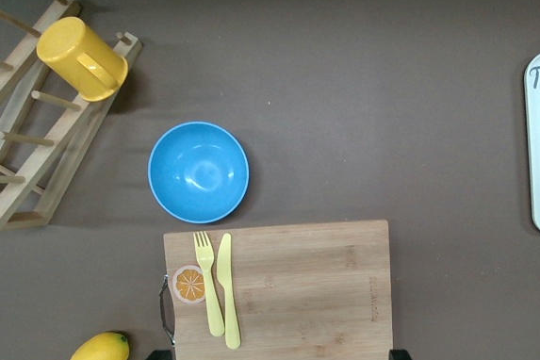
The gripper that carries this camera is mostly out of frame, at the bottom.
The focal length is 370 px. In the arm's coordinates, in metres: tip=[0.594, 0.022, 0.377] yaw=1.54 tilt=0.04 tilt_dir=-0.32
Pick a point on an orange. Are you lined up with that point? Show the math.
Orange: at (187, 284)
Going straight down, the gripper lands at: (300, 231)
Error right in the picture ≈ -0.168 m
Error up in the picture ≈ -0.075 m
Picture right, in the arm's axes = (cos(yaw), sin(yaw)) = (cos(1.54), sin(1.54)) = (0.031, 1.000)
Picture up, in the arm's axes = (-sin(yaw), cos(yaw)) = (-1.000, 0.031)
Move = error right * picture right + error up * picture up = -0.168 * (0.031, 1.000) + (-0.075) * (-1.000, 0.031) = (0.070, -0.170) m
Target = tip + move = (0.594, 0.022) + (0.070, -0.170) = (0.664, -0.148) m
Distance to move = sqrt(0.070^2 + (-0.170)^2) = 0.184 m
Lined up (within 0.02 m)? 0.184 >= 0.02, so no
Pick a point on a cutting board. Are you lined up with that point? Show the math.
Cutting board: at (313, 284)
Going straight down, the gripper lands at: (300, 231)
Error right in the picture ≈ 0.017 m
Error up in the picture ≈ -0.080 m
Picture right, in the arm's axes = (cos(yaw), sin(yaw)) = (cos(1.54), sin(1.54)) = (0.031, 1.000)
Picture up, in the arm's axes = (-sin(yaw), cos(yaw)) = (-1.000, 0.031)
Move = error right * picture right + error up * picture up = 0.017 * (0.031, 1.000) + (-0.080) * (-1.000, 0.031) = (0.081, 0.015) m
Target = tip + move = (0.594, 0.022) + (0.081, 0.015) = (0.675, 0.037) m
Distance to move = sqrt(0.081^2 + 0.015^2) = 0.082 m
Lined up (within 0.02 m)? 0.082 >= 0.02, so no
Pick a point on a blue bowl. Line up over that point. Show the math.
Blue bowl: at (198, 163)
Going straight down, the gripper lands at: (300, 231)
Error right in the picture ≈ -0.144 m
Error up in the picture ≈ 0.100 m
Picture right, in the arm's axes = (cos(yaw), sin(yaw)) = (cos(1.54), sin(1.54)) = (0.031, 1.000)
Picture up, in the arm's axes = (-sin(yaw), cos(yaw)) = (-1.000, 0.031)
Move = error right * picture right + error up * picture up = -0.144 * (0.031, 1.000) + 0.100 * (-1.000, 0.031) = (-0.104, -0.141) m
Target = tip + move = (0.594, 0.022) + (-0.104, -0.141) = (0.490, -0.119) m
Distance to move = sqrt((-0.104)^2 + (-0.141)^2) = 0.175 m
Lined up to begin with (within 0.02 m)? 0.175 >= 0.02, so no
